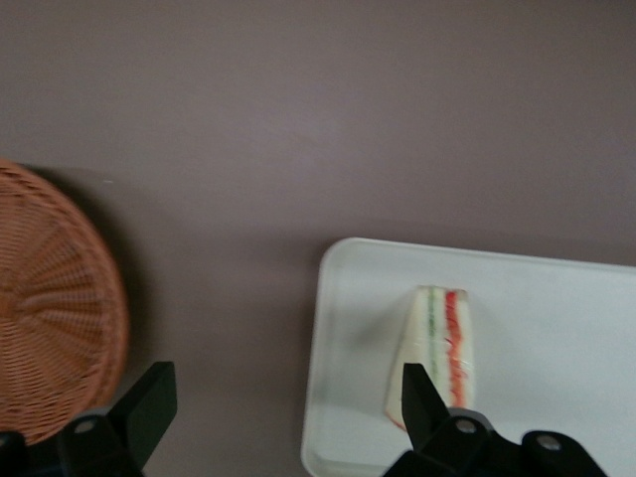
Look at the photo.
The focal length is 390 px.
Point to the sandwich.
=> (439, 350)
